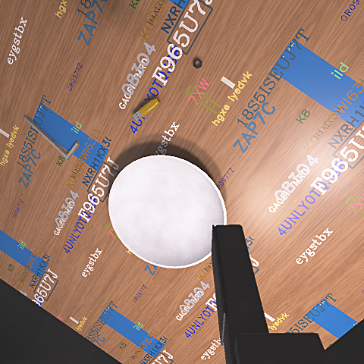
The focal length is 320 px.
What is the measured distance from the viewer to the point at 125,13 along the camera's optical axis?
0.364 metres

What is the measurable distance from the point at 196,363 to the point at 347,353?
107.5cm

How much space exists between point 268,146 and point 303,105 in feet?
0.192

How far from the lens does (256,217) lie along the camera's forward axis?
0.403 metres

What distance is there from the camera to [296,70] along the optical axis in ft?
1.111

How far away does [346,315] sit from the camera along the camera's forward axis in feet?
1.360

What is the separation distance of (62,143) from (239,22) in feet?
0.900

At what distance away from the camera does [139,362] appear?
0.536 m

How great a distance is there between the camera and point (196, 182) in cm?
39.8

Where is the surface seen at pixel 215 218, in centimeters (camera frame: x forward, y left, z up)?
(39.9, -4.3, -4.6)

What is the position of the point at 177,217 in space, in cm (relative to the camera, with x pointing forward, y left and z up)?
(42.6, 0.5, -4.8)

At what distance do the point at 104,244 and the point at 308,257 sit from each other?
28.9 centimetres

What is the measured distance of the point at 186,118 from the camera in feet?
1.262

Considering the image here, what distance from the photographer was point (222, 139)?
382 mm

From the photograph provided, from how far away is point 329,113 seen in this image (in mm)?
344

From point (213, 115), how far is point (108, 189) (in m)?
0.181

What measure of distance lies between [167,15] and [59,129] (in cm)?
20.5

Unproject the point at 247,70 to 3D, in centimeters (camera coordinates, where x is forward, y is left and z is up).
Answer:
(35.0, -7.3, 12.5)
